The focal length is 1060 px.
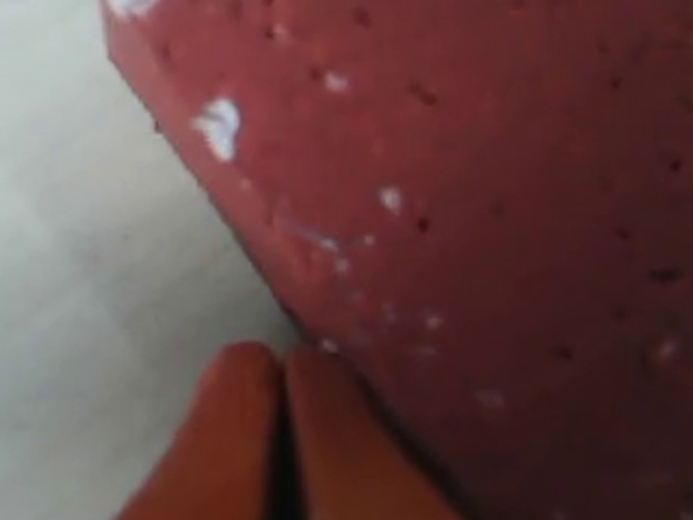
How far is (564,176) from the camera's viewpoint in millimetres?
104

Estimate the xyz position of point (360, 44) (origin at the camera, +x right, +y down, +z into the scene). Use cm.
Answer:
(0.1, -2.1, 10.2)

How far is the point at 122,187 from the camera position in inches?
5.53

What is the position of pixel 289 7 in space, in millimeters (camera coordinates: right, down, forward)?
(-6, -25, 102)

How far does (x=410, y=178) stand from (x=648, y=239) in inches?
0.91

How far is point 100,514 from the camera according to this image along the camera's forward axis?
0.141 metres

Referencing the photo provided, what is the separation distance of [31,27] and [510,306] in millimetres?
75

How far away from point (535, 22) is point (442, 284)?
2.7 cm

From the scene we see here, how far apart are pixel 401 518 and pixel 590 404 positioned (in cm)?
2.9

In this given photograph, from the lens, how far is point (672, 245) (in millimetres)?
105

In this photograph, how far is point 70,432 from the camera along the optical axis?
0.140 m

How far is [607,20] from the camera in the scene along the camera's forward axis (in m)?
0.104

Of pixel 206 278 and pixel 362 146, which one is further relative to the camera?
pixel 206 278

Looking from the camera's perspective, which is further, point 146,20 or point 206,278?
point 206,278

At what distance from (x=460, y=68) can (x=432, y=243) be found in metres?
0.017

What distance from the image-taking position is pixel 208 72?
0.336 feet

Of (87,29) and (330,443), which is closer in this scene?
(330,443)

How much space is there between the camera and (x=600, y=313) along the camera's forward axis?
0.342ft

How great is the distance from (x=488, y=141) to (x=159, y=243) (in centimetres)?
5.6

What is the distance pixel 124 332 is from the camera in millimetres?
141

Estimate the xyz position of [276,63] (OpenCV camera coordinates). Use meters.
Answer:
(-0.007, -0.019, 0.102)
